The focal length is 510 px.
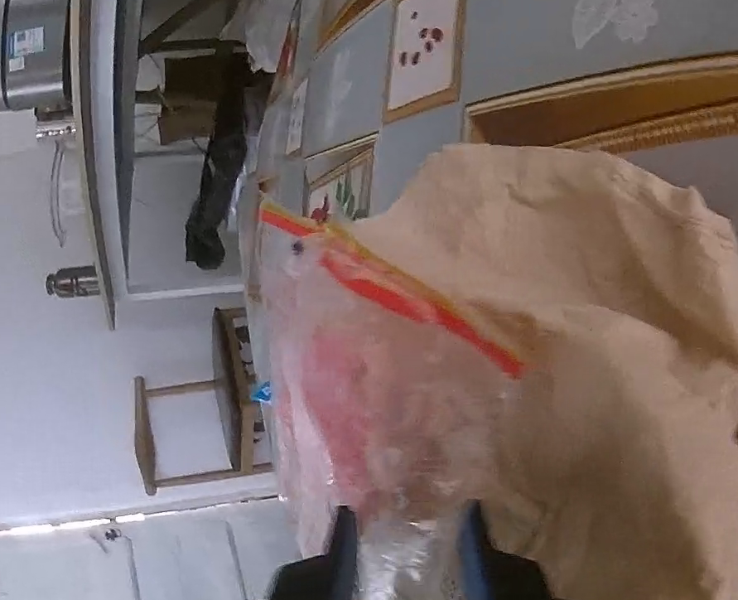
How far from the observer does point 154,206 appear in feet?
5.936

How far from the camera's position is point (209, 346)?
1.802 m

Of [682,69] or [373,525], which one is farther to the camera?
[373,525]

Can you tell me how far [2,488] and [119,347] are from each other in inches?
26.84

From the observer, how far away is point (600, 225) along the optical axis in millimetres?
89

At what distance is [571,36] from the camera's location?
99mm

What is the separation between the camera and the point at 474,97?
0.457ft

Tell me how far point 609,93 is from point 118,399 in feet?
5.955

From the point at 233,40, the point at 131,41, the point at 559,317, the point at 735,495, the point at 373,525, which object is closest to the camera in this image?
the point at 735,495

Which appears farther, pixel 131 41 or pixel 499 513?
pixel 131 41

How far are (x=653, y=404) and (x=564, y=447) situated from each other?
0.019 metres

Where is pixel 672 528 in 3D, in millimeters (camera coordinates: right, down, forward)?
(46, 33, 61)

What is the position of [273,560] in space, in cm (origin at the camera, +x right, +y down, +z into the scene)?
(-37.5, 96.1, 171.2)

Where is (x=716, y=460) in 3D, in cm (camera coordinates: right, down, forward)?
(5.2, 2.2, 6.1)

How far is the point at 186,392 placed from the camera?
1663 millimetres

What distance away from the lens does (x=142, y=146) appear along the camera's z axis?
1.649 meters

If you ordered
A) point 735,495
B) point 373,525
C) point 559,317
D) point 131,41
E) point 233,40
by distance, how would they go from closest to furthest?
point 735,495
point 559,317
point 373,525
point 131,41
point 233,40

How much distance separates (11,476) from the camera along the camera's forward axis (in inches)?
54.29

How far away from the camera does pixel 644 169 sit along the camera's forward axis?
0.275 ft

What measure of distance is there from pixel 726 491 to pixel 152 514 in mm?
1956

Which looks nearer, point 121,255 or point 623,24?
point 623,24

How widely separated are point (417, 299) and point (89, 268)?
1267mm

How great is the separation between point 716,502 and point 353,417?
0.256 ft
